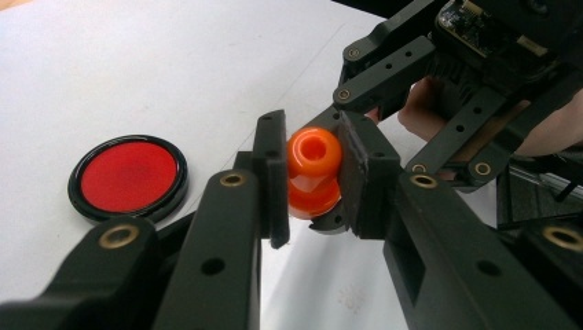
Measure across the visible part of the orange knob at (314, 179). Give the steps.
Real size ≈ 3.1 cm
Edge pixels: (314, 128), (314, 216)
Size in the image = 216 - 128 = 88 px
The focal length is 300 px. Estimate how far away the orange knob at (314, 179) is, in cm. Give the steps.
Depth = focal length × real size / size in the image = 300 × 3.1 / 88 = 10.6 cm
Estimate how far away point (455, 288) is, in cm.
4.8
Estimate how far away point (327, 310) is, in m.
0.166
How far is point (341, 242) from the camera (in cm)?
19.3
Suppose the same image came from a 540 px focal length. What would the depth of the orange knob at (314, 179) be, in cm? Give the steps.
Depth = focal length × real size / size in the image = 540 × 3.1 / 88 = 19.0 cm
